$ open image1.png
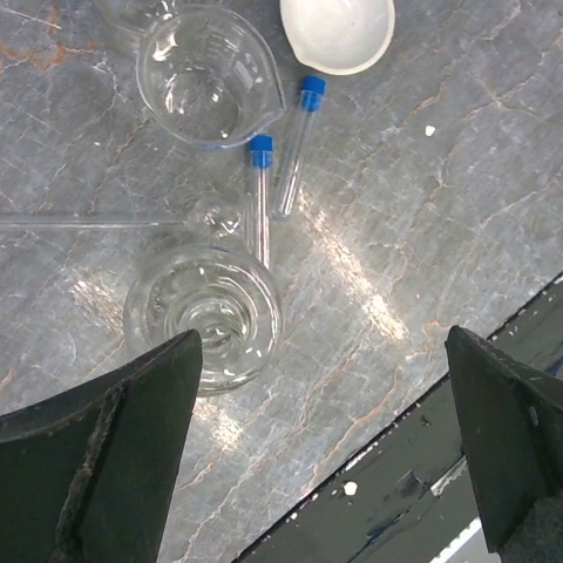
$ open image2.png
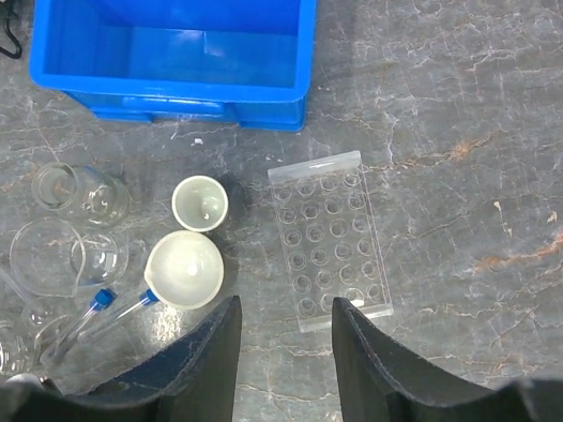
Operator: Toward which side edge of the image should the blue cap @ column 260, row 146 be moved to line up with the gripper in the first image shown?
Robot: Right
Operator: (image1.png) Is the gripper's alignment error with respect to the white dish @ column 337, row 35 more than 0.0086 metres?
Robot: Yes
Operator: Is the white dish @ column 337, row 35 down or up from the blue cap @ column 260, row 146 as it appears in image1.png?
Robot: Up
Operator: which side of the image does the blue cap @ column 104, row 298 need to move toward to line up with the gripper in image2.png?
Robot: Right
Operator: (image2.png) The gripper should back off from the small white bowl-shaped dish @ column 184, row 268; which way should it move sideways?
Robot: Right
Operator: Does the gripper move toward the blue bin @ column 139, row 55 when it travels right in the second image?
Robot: No
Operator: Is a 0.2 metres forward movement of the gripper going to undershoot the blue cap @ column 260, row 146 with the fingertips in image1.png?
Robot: No
